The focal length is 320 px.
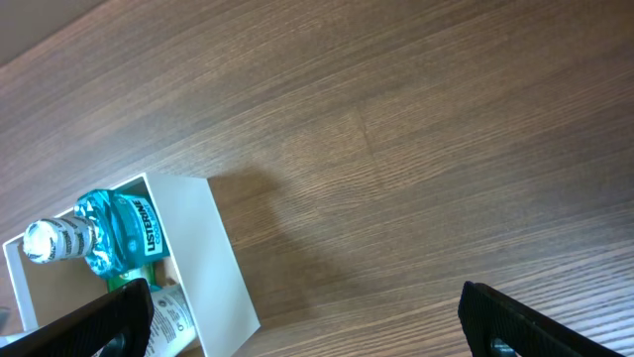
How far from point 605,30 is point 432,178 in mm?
211

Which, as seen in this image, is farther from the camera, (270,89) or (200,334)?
(270,89)

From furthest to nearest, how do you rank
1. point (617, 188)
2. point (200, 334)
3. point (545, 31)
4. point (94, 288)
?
point (94, 288)
point (545, 31)
point (617, 188)
point (200, 334)

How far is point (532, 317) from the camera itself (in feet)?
0.23

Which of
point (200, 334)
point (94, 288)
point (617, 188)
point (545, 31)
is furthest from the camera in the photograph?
point (94, 288)

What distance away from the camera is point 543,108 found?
31.1cm

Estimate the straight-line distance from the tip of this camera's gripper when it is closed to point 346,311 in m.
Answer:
0.27

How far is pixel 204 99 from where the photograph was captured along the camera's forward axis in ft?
1.30

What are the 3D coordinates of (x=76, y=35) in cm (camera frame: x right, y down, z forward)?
(-33.5, -20.0, 44.9)

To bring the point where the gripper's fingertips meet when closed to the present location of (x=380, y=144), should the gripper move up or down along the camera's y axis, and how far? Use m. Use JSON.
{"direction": "up", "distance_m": 0.070}

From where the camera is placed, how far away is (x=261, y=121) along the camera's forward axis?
37.7cm

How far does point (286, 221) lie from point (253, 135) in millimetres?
108

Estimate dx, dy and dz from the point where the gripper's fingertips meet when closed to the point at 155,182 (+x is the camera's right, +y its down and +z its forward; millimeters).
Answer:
(-148, -30, 203)

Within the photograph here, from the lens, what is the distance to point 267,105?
37.7 cm

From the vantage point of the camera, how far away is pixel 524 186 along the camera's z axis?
12.22 inches

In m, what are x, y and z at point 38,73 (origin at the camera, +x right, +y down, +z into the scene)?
(-0.400, -0.150, 0.461)

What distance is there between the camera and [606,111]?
0.30 m

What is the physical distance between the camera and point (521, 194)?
12.23 inches

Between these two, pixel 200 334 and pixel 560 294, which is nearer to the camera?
pixel 200 334

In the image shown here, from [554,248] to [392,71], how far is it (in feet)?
0.77

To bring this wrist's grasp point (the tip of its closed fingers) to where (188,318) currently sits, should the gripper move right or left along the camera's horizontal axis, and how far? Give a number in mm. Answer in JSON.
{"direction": "left", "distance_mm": 108}

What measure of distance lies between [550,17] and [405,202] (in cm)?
23.1

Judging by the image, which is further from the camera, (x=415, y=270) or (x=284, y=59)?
(x=284, y=59)

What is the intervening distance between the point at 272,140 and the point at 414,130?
15.7cm

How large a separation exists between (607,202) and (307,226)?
0.29 meters

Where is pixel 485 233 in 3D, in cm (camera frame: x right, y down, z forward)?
(17.0, 5.6, 31.6)

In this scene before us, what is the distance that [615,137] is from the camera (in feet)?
0.97
